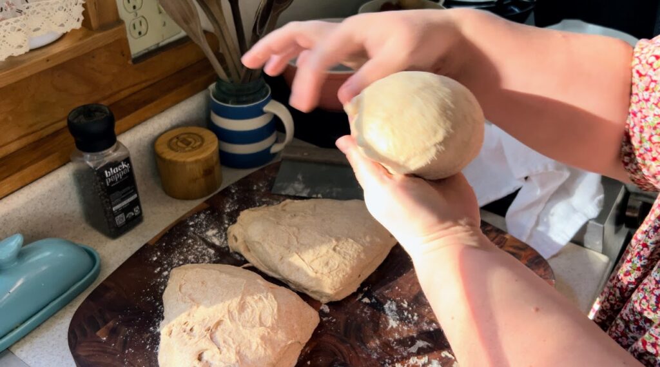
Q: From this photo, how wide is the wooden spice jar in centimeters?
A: 7.4 centimetres
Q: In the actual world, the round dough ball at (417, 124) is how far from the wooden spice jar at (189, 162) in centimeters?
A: 35.5 centimetres
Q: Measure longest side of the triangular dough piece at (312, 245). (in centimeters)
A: 17.6 centimetres
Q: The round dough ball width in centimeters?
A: 12.4 centimetres
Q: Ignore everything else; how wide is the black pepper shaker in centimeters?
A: 6.3 centimetres
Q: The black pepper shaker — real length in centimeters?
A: 14.6 centimetres
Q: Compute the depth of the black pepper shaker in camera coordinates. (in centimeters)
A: 91.8 centimetres
